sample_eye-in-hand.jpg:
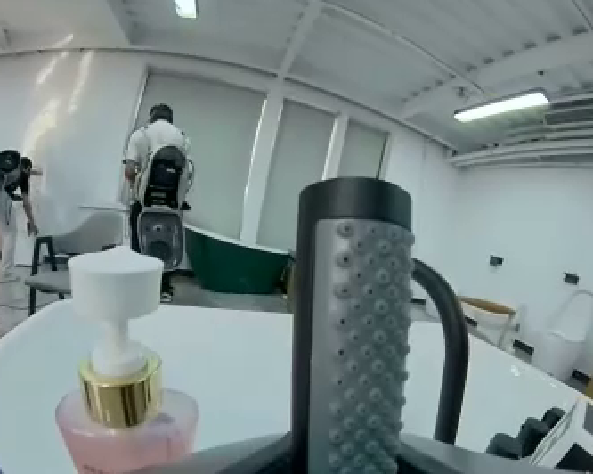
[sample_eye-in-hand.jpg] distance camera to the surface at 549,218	2.68 m
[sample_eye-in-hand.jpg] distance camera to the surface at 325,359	0.07 m
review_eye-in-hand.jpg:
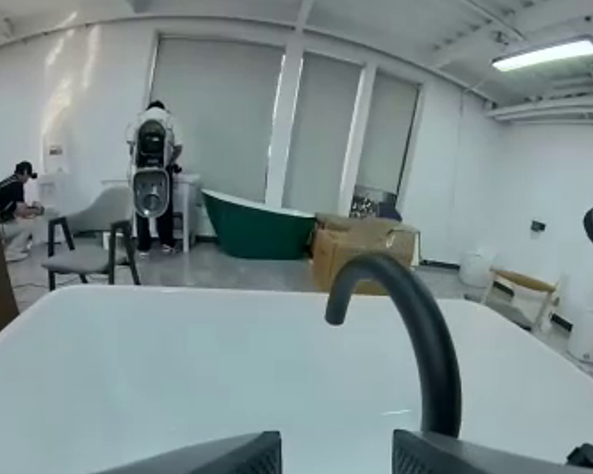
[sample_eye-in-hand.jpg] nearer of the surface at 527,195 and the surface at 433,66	the surface at 433,66
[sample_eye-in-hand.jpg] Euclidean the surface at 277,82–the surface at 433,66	1.96 m
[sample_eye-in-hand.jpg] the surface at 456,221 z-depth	4.21 m
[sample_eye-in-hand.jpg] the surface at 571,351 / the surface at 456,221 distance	2.86 m
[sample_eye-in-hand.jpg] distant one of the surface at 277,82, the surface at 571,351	the surface at 277,82
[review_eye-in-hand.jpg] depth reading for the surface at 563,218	2.48 m
